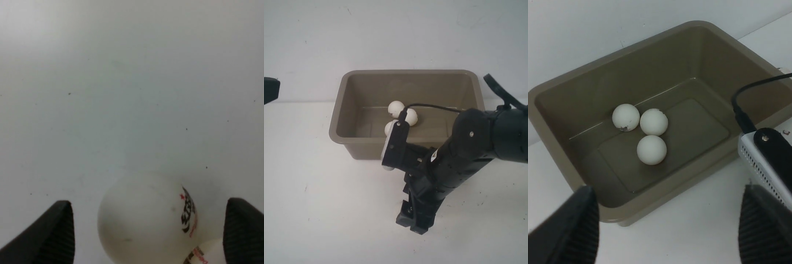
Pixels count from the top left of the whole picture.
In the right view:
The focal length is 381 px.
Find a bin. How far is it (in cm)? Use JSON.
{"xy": [684, 54], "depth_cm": 59.4}
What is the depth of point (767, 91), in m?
0.52
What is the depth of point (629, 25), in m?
0.53
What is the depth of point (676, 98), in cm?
60.3
